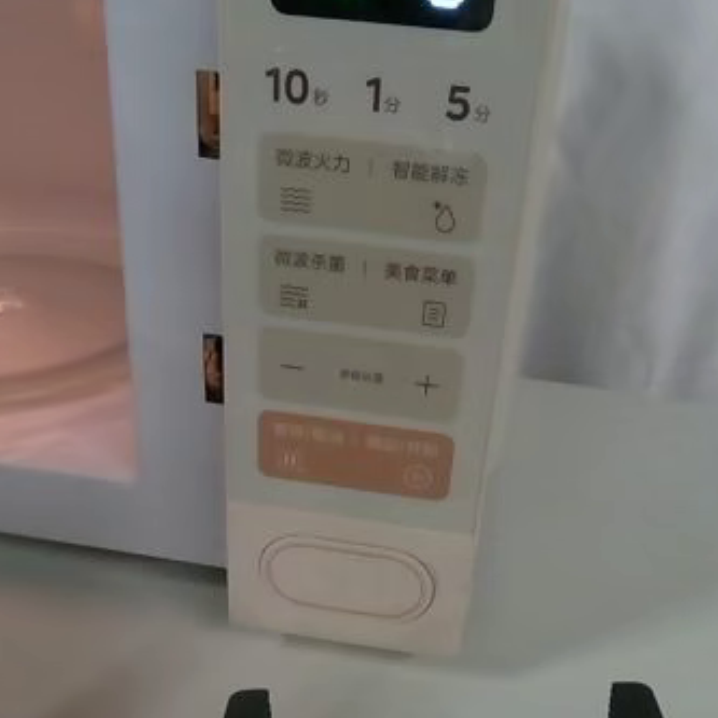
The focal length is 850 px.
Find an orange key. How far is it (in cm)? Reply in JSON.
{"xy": [354, 464], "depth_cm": 25.6}
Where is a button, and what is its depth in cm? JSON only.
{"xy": [346, 578], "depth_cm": 27.8}
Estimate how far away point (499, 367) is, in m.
0.236
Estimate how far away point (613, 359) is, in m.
0.605
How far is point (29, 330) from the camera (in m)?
0.404
